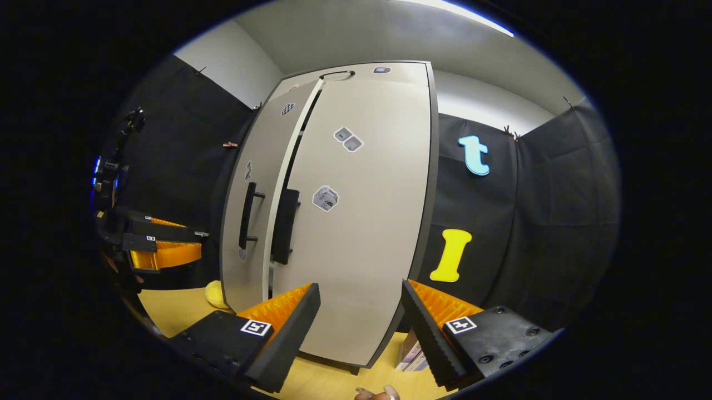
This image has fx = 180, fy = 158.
delta depth the surface at (469, 187) vs the surface at (340, 193)? Use m. 0.450
What's the distance between the surface at (340, 193) and the surface at (297, 319)? Use m. 0.256
Tell me how far into the scene the surface at (242, 132) sits, measured from the camera. Use m. 1.013
Which one is deeper in the image, the surface at (469, 286) or the surface at (297, 319)? surface at (469, 286)
Now determine: the surface at (376, 239) or the surface at (322, 124), which is farther from the camera? surface at (322, 124)
Can you estimate how far the surface at (242, 132) is from the surface at (469, 286)? Use m. 1.828
distance from the surface at (469, 187) to the surface at (376, 239)? Use m. 0.736
